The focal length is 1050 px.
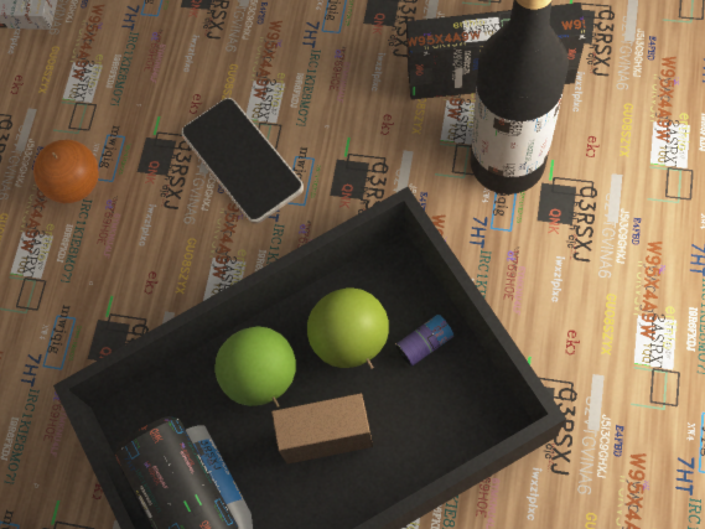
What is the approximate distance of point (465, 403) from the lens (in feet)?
3.253

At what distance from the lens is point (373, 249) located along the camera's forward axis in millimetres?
1055

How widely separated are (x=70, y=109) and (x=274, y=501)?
491mm

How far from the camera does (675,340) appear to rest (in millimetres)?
1004

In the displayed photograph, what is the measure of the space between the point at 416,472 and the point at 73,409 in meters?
0.320

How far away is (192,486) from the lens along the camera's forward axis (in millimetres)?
864

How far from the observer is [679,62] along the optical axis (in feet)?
3.647

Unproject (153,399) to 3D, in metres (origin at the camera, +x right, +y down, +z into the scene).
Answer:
(-0.195, 0.132, 1.012)

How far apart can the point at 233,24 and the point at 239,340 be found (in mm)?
402

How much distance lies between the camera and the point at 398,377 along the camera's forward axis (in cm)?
100.5

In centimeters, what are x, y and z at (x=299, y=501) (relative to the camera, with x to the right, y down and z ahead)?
(-4.9, 21.9, 96.8)

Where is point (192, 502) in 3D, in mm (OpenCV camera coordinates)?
(-132, 197, 859)

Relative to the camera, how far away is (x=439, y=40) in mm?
1036

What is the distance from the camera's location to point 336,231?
98.6 centimetres

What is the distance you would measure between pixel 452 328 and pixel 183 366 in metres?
0.265

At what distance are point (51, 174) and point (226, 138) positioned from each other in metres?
0.186

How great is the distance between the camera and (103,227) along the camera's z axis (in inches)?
42.81
